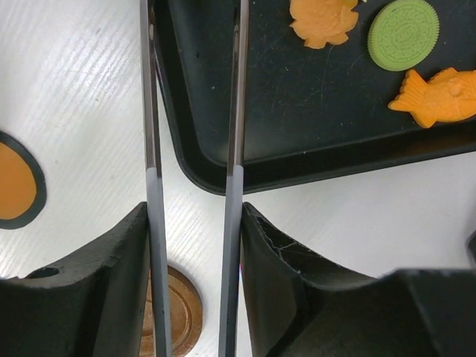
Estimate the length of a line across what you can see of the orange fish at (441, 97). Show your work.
True span ≈ 3.4 cm
Opposite edges: (440, 72), (442, 122)
Span in the image = √((442 - 440)² + (122 - 72)²) = 50 px
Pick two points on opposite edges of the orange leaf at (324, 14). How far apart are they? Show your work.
True span ≈ 4.2 cm
Opposite edges: (291, 14), (357, 14)
Span in the image = 357 - 291 = 66 px
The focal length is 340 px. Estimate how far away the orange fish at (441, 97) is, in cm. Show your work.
Depth = focal length × true span / span in the image = 340 × 3.4 / 50 = 23.1 cm
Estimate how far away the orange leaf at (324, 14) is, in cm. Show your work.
Depth = focal length × true span / span in the image = 340 × 4.2 / 66 = 21.6 cm
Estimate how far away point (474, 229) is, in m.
0.273
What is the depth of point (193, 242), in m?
0.277
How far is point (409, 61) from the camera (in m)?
0.226
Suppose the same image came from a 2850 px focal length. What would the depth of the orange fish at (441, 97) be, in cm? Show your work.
Depth = focal length × true span / span in the image = 2850 × 3.4 / 50 = 193.8 cm
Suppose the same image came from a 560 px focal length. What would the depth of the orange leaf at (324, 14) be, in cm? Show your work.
Depth = focal length × true span / span in the image = 560 × 4.2 / 66 = 35.6 cm
